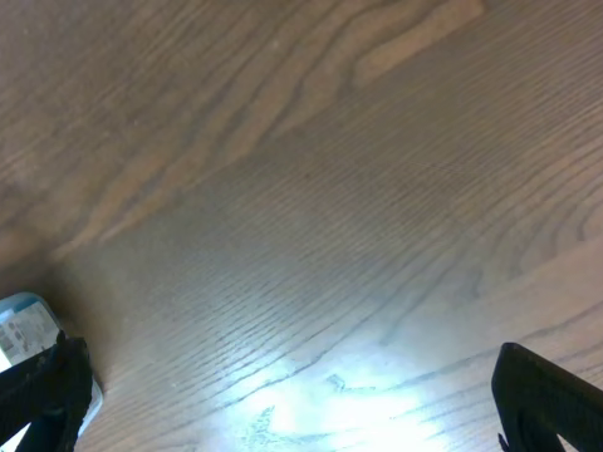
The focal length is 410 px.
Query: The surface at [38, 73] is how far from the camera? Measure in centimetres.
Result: 28.9
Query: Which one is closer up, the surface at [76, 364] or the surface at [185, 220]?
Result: surface at [76, 364]
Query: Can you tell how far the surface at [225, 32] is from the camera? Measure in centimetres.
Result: 28.4
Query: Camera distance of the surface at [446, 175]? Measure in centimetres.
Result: 29.6
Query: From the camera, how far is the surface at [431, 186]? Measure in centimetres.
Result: 29.8
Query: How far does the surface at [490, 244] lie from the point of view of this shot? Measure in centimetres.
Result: 30.3
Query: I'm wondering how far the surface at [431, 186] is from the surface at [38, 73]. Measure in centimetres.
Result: 29.8
